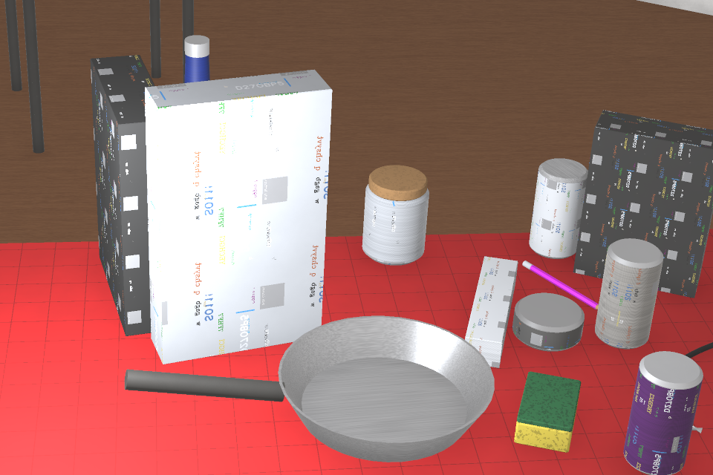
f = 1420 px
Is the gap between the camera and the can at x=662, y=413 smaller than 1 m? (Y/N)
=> N
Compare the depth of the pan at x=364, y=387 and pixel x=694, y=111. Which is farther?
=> pixel x=694, y=111
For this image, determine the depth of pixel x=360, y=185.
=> 3.4 m
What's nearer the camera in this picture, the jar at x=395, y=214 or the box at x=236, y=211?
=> the box
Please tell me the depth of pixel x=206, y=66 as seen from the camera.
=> 1.7 m
